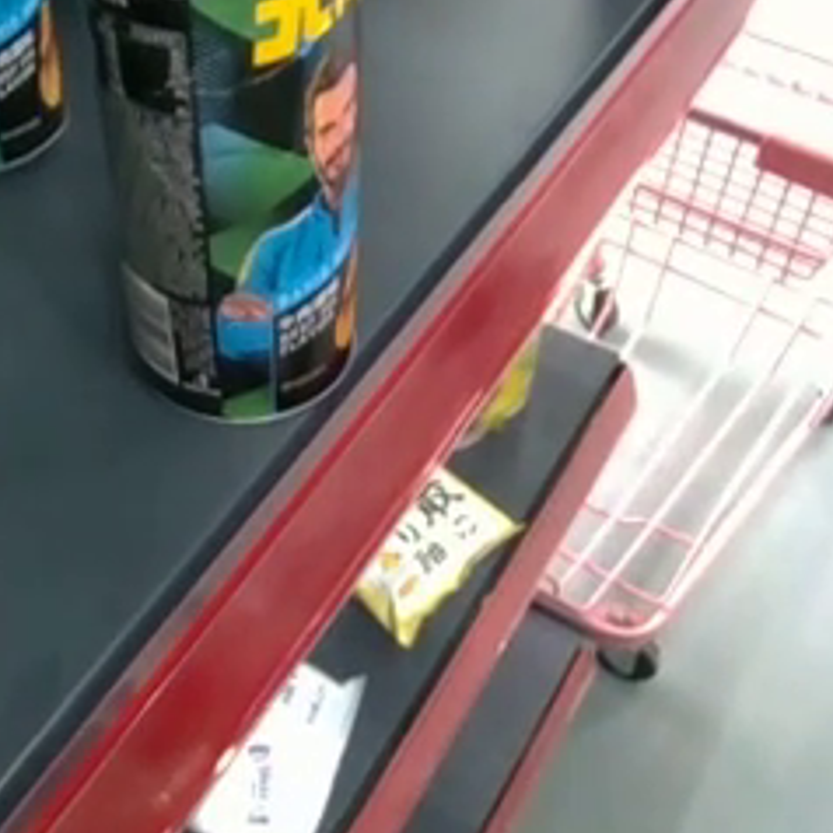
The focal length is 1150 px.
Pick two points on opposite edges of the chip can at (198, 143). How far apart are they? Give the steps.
Real span ≈ 6.1 cm
Endpoints: (110, 143), (355, 143)
Span in pixels = 355 - 110 = 245 px
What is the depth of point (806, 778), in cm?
133.6
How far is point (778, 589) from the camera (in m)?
1.475
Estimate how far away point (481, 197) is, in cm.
39.5
